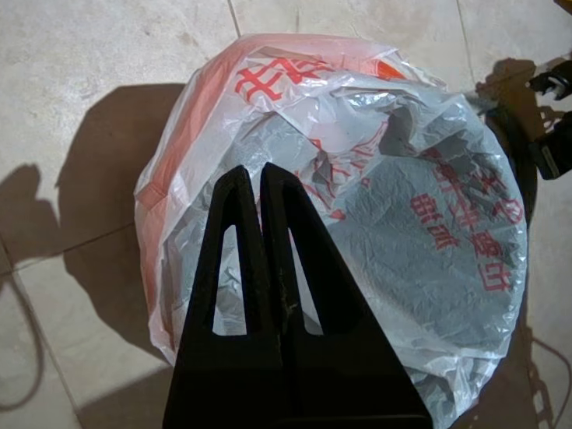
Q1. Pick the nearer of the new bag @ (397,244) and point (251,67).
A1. point (251,67)

